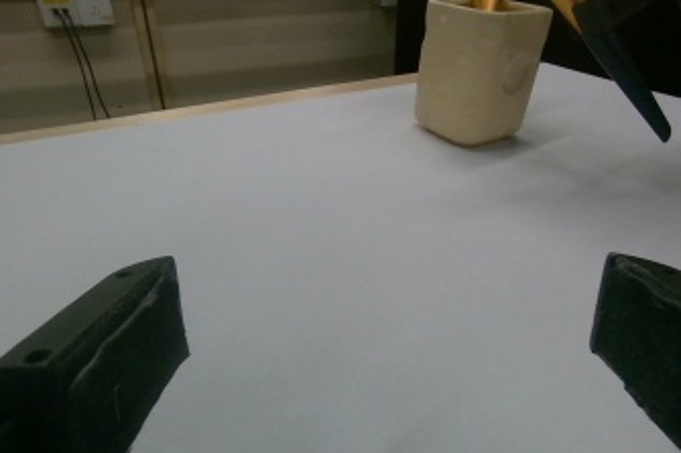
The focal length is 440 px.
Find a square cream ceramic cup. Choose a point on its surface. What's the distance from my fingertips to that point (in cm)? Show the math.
Where the fingertips would meet: at (381, 273), depth ≈ 11.4 cm
Square cream ceramic cup: at (482, 45), depth ≈ 33.8 cm
Ahead = object depth − fingertip depth = 33.8 − 11.4 = 22.4 cm
Right of the fingertips ≈ 9.7 cm
Down from the fingertips ≈ -16.0 cm
Distance = √(ahead² + right² + down²) = √(22.4² + 9.7² + (-16.0)²) = 29.2 cm
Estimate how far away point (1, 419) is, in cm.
5.8
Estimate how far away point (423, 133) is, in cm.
41.8
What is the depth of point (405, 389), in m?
0.183
